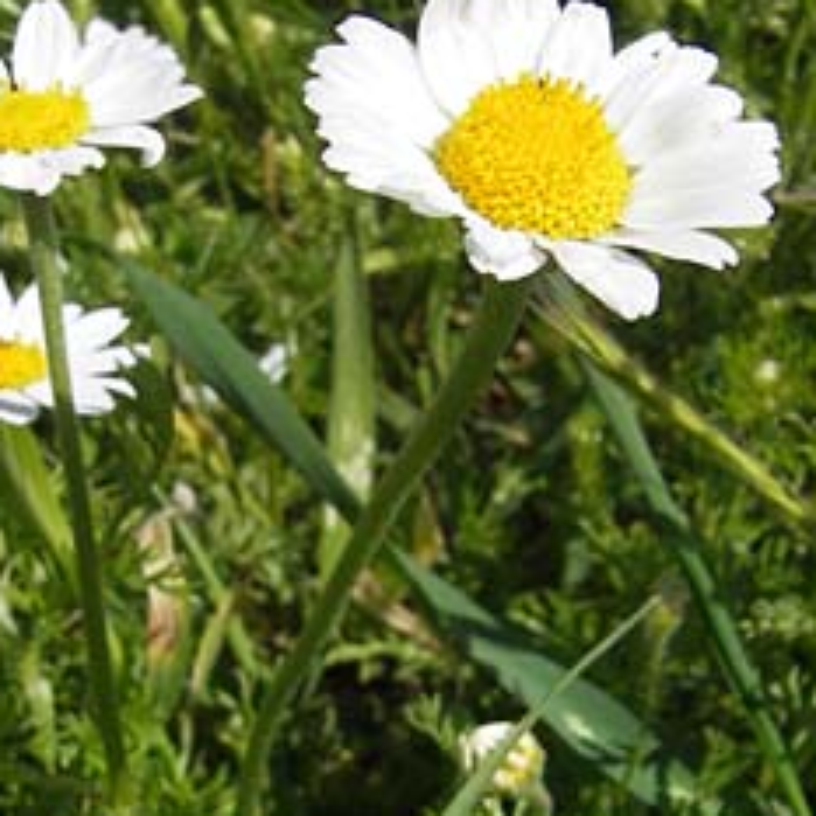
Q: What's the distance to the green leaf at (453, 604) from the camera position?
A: 307 mm
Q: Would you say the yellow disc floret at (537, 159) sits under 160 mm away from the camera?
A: No
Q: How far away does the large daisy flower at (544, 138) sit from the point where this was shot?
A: 238 mm
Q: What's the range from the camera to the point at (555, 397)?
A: 366 mm
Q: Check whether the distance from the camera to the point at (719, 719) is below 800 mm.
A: Yes
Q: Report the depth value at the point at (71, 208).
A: 355 mm
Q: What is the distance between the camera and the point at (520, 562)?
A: 351 mm
